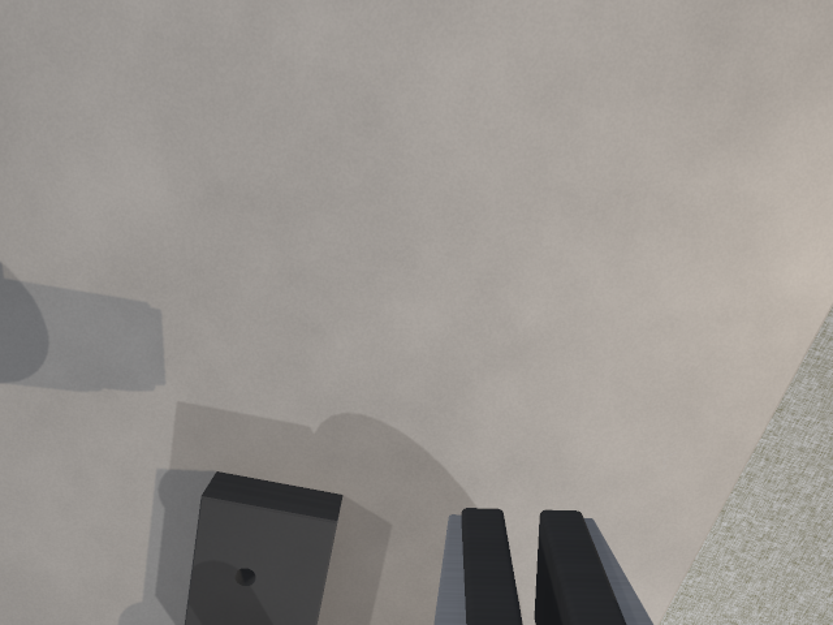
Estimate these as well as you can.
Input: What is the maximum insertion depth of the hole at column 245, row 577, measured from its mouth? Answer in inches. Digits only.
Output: 0.2
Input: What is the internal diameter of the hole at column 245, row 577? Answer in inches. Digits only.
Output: 0.2
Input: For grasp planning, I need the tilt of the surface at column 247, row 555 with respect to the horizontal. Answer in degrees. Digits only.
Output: 0
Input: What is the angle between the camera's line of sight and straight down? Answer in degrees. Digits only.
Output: 15
